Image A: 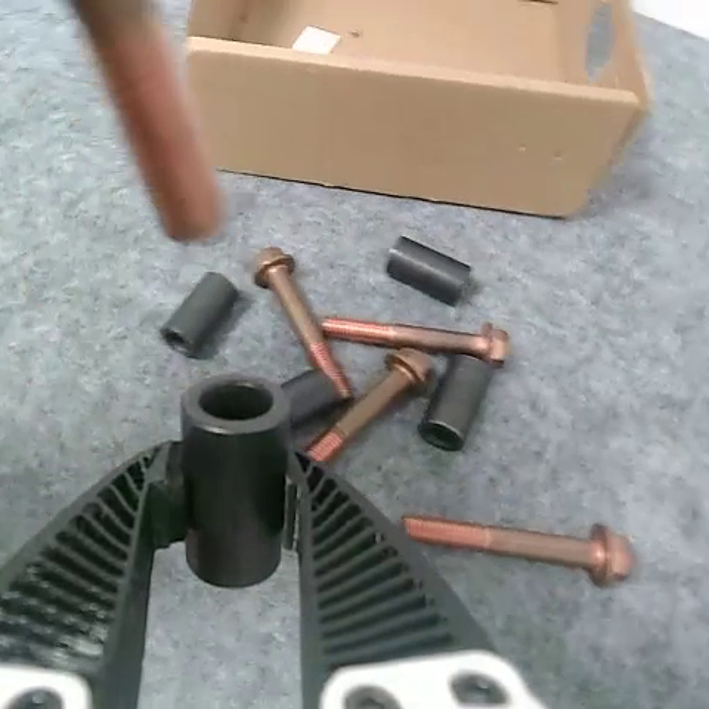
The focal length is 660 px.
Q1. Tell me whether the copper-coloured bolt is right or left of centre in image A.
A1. Right.

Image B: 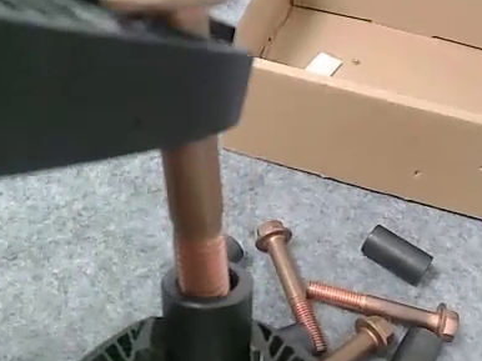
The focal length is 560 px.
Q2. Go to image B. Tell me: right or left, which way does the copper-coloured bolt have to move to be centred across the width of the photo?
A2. Left.

